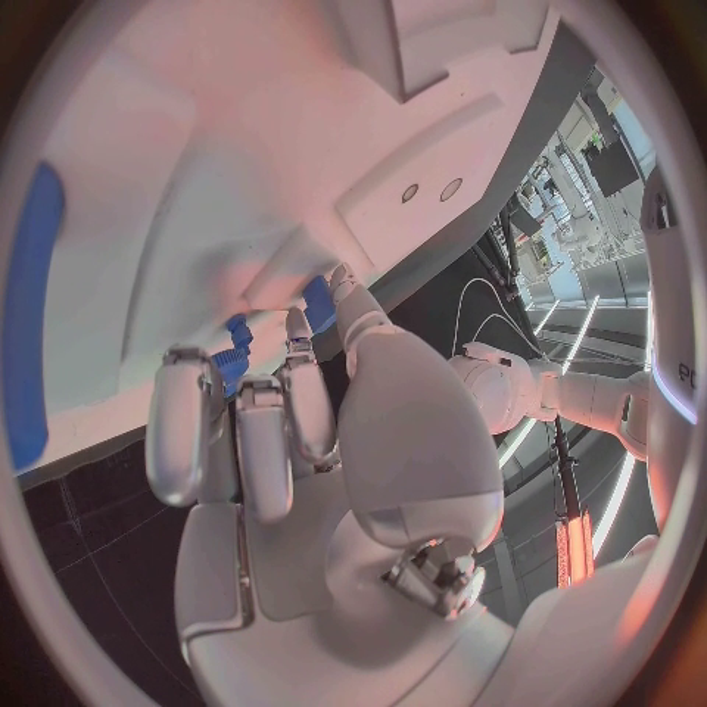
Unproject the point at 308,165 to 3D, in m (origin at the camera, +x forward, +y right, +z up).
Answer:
(0.063, -0.015, 0.058)

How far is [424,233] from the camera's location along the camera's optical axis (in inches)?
6.85

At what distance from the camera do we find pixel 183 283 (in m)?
0.066

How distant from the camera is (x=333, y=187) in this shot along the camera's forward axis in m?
0.080

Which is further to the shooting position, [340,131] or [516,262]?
[516,262]

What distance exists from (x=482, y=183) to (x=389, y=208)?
0.132 meters

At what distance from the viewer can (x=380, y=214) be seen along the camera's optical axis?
0.108 m

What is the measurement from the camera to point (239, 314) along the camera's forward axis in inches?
4.72

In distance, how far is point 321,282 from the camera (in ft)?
0.420

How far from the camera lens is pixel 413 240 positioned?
175mm

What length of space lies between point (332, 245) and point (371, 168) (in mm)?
46

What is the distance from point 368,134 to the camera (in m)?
0.062

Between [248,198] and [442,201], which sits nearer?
[248,198]

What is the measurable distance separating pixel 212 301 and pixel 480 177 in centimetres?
22.5

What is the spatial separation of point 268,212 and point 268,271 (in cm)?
3.3

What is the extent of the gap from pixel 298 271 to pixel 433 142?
0.313 feet

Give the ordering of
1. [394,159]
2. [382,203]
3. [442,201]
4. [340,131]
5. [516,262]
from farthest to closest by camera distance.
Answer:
[516,262], [442,201], [382,203], [394,159], [340,131]

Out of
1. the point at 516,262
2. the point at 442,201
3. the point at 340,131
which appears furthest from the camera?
the point at 516,262

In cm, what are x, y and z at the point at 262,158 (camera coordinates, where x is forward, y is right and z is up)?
(4.9, -2.7, 5.1)

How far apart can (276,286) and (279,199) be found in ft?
0.157

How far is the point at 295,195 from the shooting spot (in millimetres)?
71

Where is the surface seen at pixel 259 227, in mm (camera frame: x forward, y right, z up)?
(74, -37, 43)

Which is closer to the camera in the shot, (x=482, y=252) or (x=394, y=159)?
(x=394, y=159)
